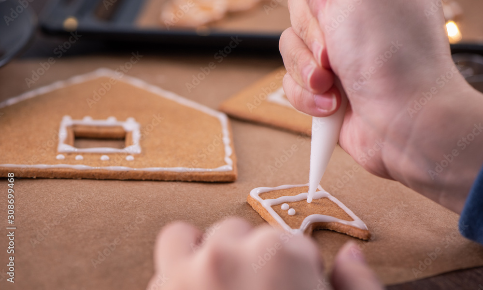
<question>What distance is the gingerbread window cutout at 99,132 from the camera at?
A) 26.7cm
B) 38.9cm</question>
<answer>B)</answer>
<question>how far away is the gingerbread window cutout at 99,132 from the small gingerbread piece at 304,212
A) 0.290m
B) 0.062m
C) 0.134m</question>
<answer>C)</answer>
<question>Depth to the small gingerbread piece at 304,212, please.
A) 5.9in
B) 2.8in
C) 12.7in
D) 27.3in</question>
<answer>C)</answer>
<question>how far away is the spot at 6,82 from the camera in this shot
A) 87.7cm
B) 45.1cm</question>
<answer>B)</answer>
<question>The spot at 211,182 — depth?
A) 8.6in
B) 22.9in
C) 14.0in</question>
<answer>C)</answer>
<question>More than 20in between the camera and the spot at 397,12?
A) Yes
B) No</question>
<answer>B)</answer>
